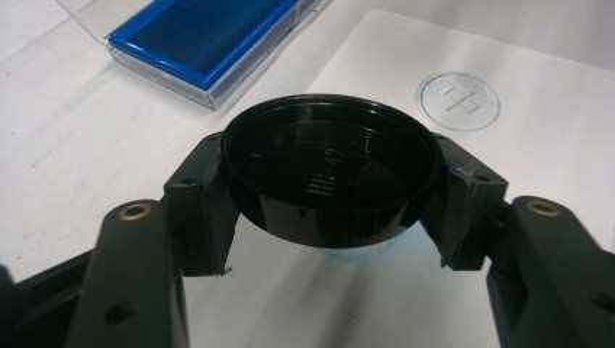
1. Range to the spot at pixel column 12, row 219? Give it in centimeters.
15.1
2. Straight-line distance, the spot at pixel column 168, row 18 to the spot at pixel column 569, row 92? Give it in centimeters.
23.3
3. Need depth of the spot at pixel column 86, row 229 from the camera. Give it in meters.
0.146
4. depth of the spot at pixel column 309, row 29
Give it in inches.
8.0
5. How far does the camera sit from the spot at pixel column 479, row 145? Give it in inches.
5.9
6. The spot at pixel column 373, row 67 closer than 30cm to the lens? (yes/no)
Yes
